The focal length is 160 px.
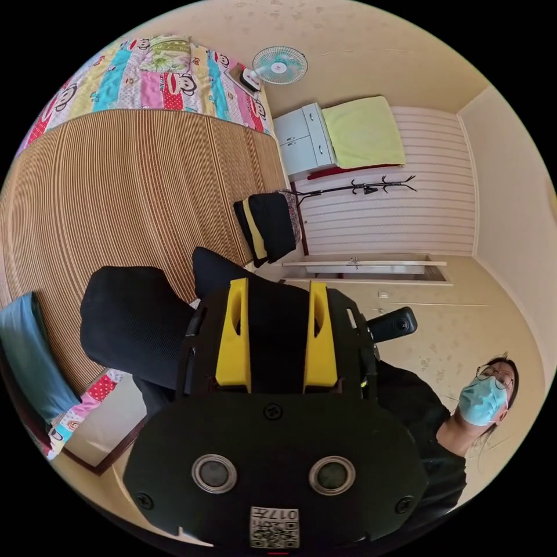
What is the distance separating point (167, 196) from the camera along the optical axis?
0.370 metres

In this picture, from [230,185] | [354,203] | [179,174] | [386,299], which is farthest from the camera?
[354,203]

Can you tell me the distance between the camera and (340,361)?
0.223 feet

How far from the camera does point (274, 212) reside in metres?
0.676

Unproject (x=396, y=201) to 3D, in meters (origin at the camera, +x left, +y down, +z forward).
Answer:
(-1.419, -1.018, 1.546)

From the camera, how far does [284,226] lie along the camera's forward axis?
738 millimetres

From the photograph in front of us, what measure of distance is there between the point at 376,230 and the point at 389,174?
2.408ft

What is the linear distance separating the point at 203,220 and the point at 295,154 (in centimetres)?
166.5

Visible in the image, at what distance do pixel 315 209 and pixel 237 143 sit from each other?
173.6cm

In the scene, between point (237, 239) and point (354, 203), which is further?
point (354, 203)

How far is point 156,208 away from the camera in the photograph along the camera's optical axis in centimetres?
34.8

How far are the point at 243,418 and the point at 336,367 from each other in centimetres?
4.4

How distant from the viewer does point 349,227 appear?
2011 millimetres

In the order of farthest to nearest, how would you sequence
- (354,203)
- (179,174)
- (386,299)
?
(354,203), (386,299), (179,174)

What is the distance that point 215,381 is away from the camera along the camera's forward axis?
0.060 metres

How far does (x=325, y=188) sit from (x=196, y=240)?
198.1cm

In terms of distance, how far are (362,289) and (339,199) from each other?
1220 millimetres

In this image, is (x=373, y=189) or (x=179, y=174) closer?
(x=179, y=174)

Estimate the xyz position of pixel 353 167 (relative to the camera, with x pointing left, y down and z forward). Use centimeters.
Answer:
(-80.5, -129.8, 143.6)

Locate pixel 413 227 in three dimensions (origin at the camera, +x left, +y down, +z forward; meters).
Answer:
(-1.690, -0.720, 1.597)

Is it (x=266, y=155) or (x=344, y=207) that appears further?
(x=344, y=207)

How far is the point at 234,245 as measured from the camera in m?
0.628

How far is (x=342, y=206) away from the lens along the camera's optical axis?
1910 millimetres
